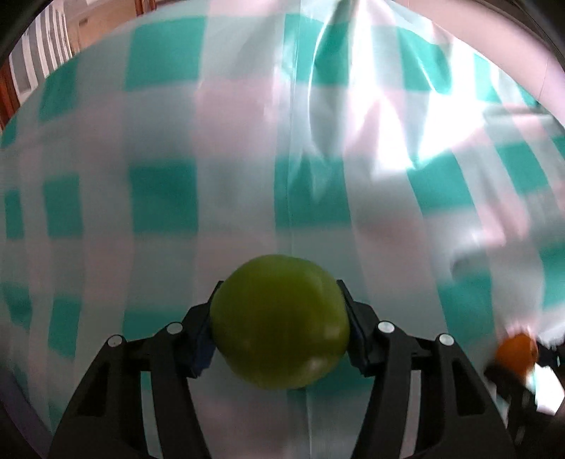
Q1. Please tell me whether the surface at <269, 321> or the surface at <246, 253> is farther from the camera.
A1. surface at <246, 253>

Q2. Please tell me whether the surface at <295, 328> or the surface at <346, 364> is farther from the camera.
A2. surface at <346, 364>

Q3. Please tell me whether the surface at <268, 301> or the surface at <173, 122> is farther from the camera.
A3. surface at <173, 122>

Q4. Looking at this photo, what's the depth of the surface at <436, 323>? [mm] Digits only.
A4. 106

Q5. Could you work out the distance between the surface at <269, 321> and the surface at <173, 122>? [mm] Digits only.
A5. 110

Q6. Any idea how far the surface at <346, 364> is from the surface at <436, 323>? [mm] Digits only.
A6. 68

